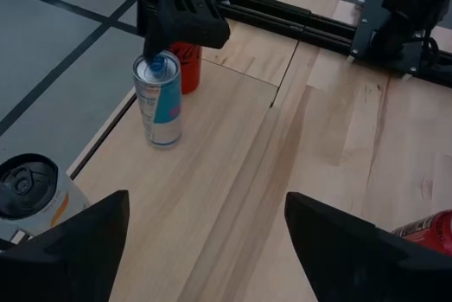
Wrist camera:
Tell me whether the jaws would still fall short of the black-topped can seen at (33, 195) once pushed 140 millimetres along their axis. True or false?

false

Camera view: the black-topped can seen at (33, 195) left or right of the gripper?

left

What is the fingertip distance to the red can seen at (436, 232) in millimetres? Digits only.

310

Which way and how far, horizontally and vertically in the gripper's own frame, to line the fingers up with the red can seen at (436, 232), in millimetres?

right by 246 and down by 115

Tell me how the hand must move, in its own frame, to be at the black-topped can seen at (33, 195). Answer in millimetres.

left by 126, down by 41 and forward by 87

